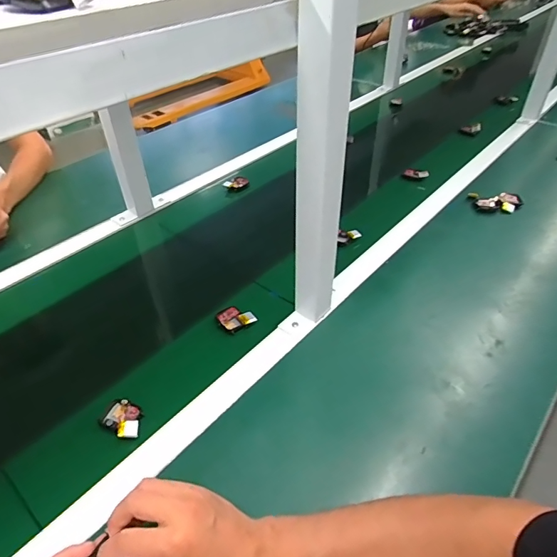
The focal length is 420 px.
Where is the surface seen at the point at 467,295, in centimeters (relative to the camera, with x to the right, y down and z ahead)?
(28.6, 2.5, 63.8)

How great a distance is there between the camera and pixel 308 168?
1.538 ft

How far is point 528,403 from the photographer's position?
55.0 centimetres

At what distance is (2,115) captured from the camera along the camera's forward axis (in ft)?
0.811

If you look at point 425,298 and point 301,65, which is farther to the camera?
point 425,298

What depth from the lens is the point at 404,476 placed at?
440 millimetres

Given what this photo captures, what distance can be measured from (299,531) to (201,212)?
65.9 centimetres

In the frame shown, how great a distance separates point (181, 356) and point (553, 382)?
1.695 feet

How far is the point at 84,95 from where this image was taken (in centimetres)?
27.6

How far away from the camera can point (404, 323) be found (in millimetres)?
596

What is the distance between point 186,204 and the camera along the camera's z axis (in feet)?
2.881

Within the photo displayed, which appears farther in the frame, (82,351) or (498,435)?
(82,351)

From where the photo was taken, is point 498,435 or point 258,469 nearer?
point 258,469

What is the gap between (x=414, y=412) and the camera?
19.66 inches

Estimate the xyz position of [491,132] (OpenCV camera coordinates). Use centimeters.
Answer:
(51.8, -35.5, 102.5)

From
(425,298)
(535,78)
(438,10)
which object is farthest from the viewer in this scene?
(438,10)

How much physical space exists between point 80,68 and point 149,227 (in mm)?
610

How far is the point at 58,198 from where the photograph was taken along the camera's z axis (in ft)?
3.169

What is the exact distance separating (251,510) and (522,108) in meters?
1.120

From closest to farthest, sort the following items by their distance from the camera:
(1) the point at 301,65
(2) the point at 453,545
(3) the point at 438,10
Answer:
(2) the point at 453,545
(1) the point at 301,65
(3) the point at 438,10

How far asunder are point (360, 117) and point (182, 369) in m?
1.054

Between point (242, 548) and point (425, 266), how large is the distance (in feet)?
1.585

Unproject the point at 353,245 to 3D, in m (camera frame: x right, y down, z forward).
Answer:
(0.134, -0.059, 0.755)
